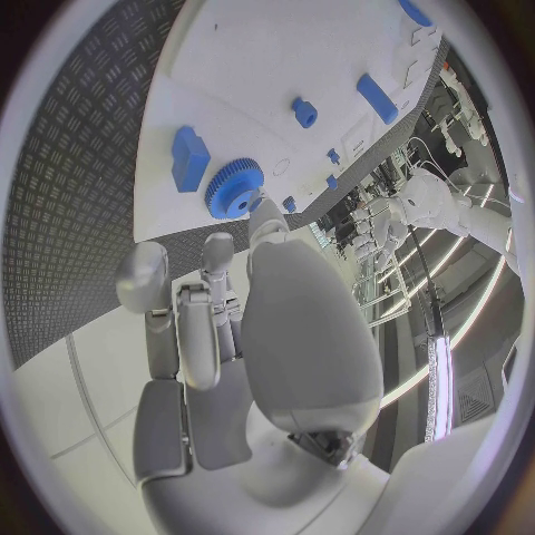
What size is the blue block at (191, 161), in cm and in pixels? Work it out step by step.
Real span: about 3.1 cm
Endpoints: (191, 127), (191, 192)
Span in the image = 192 - 127 = 65 px
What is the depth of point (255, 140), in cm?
10.5
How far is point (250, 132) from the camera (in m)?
0.094
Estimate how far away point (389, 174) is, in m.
0.585
